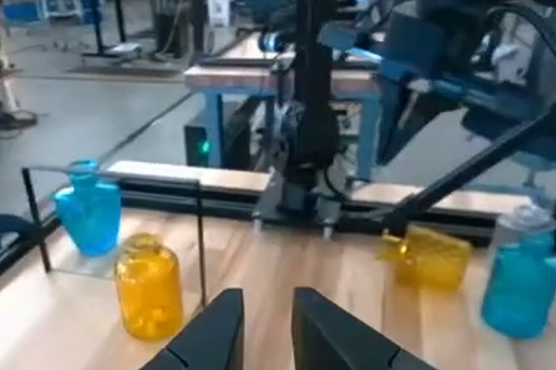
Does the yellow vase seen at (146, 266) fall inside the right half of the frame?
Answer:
No.
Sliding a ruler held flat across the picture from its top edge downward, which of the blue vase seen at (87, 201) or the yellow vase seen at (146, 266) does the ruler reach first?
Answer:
The blue vase.
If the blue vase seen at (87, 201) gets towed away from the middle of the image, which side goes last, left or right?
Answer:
Right.
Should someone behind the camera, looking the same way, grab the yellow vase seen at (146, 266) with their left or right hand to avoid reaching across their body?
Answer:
Left.
